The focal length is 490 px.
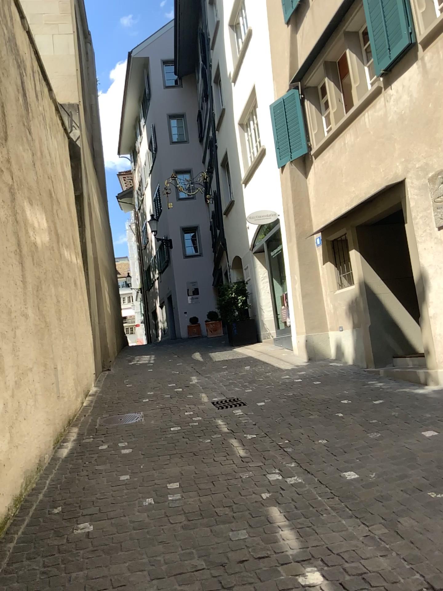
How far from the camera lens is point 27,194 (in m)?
4.65

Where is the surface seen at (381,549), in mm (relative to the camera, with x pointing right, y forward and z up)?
(831, 2584, -1341)

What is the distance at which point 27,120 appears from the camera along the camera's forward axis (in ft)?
15.9

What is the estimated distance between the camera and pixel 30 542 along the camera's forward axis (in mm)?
2885

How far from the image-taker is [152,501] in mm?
3328

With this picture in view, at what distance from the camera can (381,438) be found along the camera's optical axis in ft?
13.7

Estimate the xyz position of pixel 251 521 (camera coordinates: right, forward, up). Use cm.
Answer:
(18, 296, -137)

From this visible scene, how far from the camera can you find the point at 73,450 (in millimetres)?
4516

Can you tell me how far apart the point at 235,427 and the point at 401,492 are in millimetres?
2069

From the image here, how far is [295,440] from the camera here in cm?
440

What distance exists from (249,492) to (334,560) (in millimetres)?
972

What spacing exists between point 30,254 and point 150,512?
2.54 metres

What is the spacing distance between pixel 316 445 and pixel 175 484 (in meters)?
1.32

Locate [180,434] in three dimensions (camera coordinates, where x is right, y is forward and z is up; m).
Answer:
(-0.42, 4.86, -1.38)

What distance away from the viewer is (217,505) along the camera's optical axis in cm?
321

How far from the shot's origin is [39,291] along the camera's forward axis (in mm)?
4703
